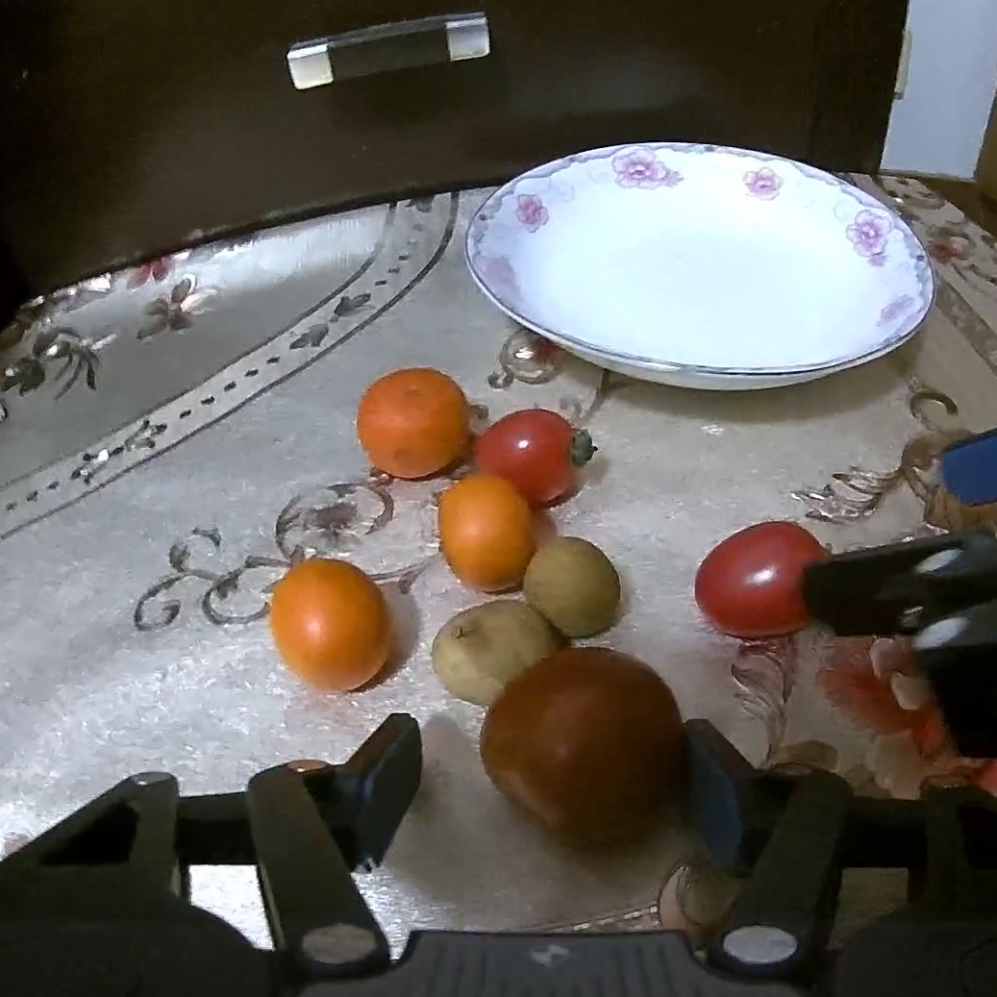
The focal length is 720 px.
Operator: depth of the smaller red tomato at [538, 451]
Tell me briefly.
Robot: 20.3 centimetres from the camera.
Operator: how wide would u say the dark brown round fruit at [581, 737] is
Tell me briefly.
Robot: Just about 4.1 centimetres.
Operator: Which sits further from the lens, the dark brown round fruit at [581, 737] or the large dark red tomato at [752, 577]? Tell me briefly.
Robot: The large dark red tomato is farther.
Operator: Give me the range from the camera to the white plate. Tell me briefly.
Robot: Somewhere near 28.4 centimetres.
